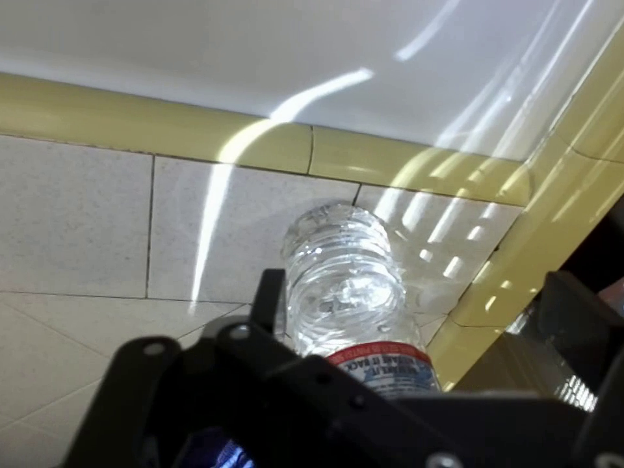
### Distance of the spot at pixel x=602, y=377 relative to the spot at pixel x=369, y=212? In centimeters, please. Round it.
Roughly 17 centimeters.

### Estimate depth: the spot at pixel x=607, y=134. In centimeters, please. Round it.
Roughly 25 centimeters.

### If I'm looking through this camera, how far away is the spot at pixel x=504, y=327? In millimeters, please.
Roughly 369 millimeters.

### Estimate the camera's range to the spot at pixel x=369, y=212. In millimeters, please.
Roughly 277 millimeters.

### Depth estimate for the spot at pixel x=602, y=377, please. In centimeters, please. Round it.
Roughly 12 centimeters.

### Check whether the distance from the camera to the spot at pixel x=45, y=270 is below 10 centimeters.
No.

